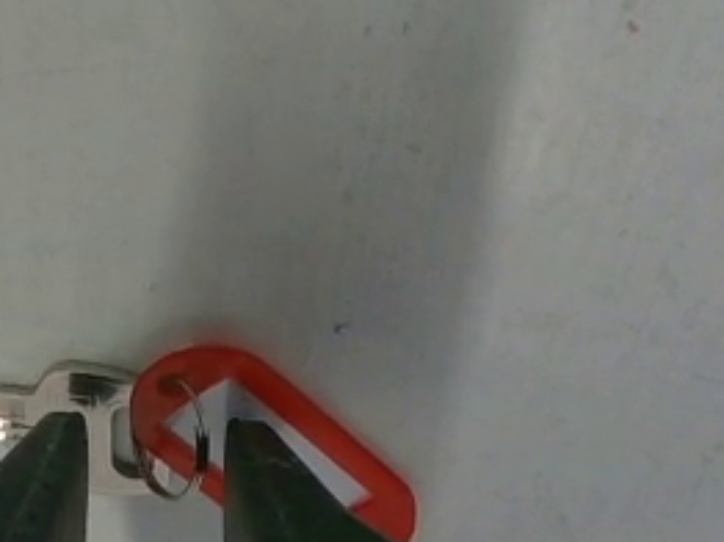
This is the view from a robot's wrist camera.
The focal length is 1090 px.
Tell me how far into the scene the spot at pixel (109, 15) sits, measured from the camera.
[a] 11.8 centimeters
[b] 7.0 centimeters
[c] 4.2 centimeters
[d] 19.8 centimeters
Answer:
[a] 11.8 centimeters
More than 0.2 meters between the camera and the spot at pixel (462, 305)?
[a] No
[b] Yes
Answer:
[a] No
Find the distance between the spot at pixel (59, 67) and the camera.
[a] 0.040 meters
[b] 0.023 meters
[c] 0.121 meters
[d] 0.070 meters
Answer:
[c] 0.121 meters
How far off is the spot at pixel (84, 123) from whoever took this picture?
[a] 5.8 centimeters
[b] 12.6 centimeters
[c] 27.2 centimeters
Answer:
[b] 12.6 centimeters
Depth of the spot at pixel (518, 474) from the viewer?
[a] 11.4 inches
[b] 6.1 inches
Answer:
[b] 6.1 inches
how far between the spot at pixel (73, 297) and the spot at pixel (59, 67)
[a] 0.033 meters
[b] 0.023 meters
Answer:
[a] 0.033 meters
